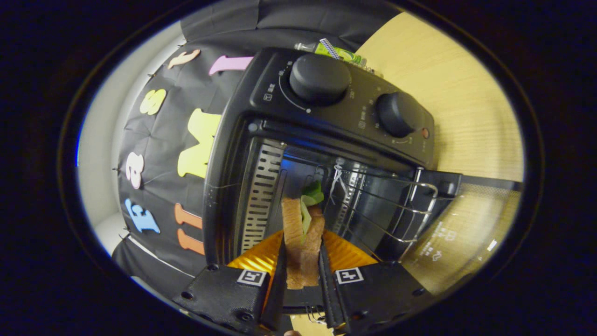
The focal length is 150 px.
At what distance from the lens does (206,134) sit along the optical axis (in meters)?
0.564

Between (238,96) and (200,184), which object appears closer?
(238,96)

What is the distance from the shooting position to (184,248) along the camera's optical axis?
59.0cm

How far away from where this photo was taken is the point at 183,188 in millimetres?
580

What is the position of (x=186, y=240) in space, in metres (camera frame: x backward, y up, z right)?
(-0.590, -0.421, -0.649)

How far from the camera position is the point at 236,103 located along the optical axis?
0.239 ft

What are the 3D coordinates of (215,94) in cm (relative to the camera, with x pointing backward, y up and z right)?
(-55.5, 44.6, -42.0)

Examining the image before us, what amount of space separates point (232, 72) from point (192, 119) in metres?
0.333

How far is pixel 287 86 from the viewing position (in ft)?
0.249

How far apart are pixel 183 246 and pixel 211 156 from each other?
96.6 centimetres

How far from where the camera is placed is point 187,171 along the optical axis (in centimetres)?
57.4

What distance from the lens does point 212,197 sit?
0.081m

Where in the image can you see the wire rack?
[386, 205]

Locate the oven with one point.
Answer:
(326, 140)

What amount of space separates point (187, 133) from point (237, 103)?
0.751m

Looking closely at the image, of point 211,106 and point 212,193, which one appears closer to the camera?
point 212,193

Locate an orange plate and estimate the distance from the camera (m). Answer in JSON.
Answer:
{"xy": [345, 254], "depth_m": 0.092}

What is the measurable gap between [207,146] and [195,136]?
10.9cm

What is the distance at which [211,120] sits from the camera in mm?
561
